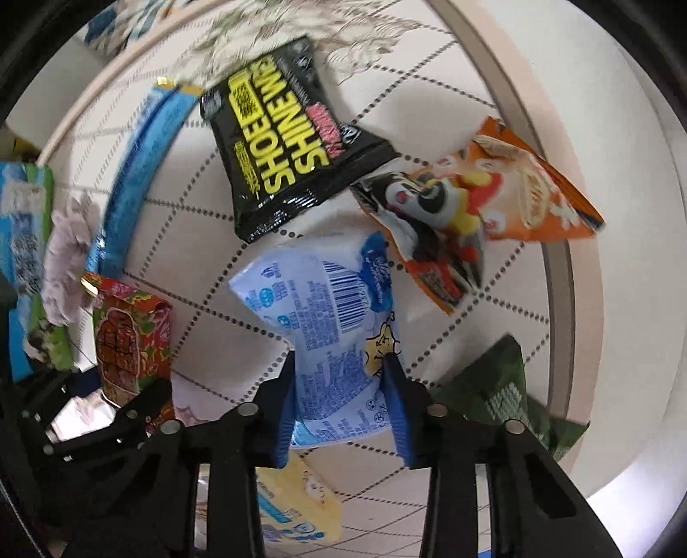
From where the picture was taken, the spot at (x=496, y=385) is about 13 centimetres away.
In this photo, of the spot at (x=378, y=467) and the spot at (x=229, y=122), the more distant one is the spot at (x=378, y=467).
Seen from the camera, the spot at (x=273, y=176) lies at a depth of 12 centimetres.
